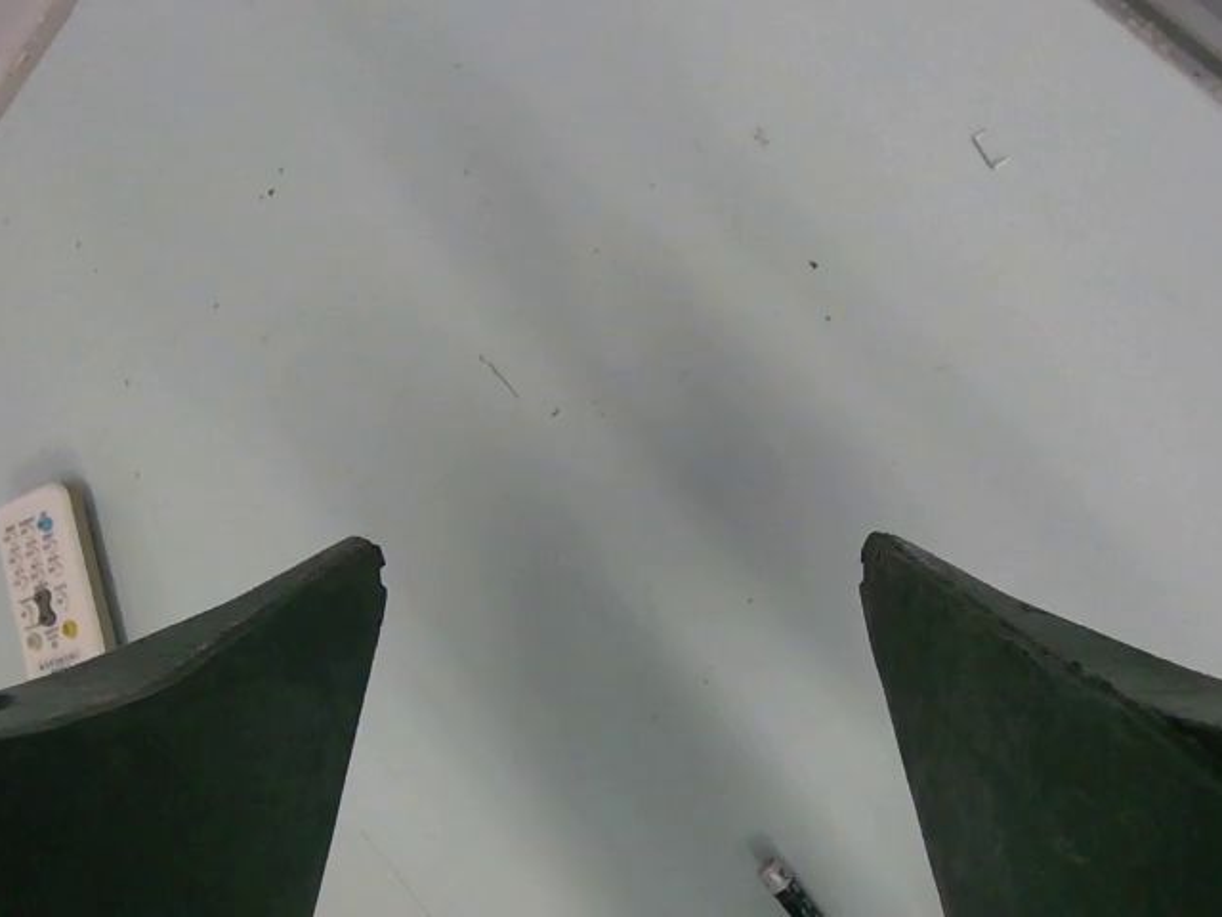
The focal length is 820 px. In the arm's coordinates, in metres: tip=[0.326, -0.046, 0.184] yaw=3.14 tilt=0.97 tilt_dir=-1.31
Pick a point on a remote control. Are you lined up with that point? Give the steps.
Remote control: at (46, 549)
Spot straight below the gripper: (783, 524)
Offset right in the image ≈ -0.354 m
Offset up in the image ≈ -0.017 m
Image right, in the arm's axes = (cos(yaw), sin(yaw)) = (cos(3.14), sin(3.14)) = (-1.000, 0.002)
Image up, in the arm's axes = (-sin(yaw), cos(yaw)) = (-0.002, -1.000)
Move = offset right · image right + offset up · image up = -0.354 · (-1.000, 0.002) + (-0.017) · (-0.002, -1.000) = (0.354, 0.016) m
New position = tip + move = (0.326, -0.046) + (0.354, 0.016) = (0.680, -0.030) m
Distance to move = √(0.354² + 0.016²) = 0.354 m
Lined up (within 0.02 m)? 0.354 ≥ 0.02, so no
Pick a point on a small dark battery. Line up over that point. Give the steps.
Small dark battery: at (776, 874)
Spot straight below the gripper: (783, 524)
Offset right in the image ≈ -0.003 m
Offset up in the image ≈ -0.131 m
Image right, in the arm's axes = (cos(yaw), sin(yaw)) = (cos(3.14), sin(3.14)) = (-1.000, 0.002)
Image up, in the arm's axes = (-sin(yaw), cos(yaw)) = (-0.002, -1.000)
Move = offset right · image right + offset up · image up = -0.003 · (-1.000, 0.002) + (-0.131) · (-0.002, -1.000) = (0.003, 0.131) m
New position = tip + move = (0.326, -0.046) + (0.003, 0.131) = (0.329, 0.085) m
Distance to move = √(0.003² + 0.131²) = 0.131 m
Lined up before the move (within 0.02 m)? 0.131 ≥ 0.02, so no
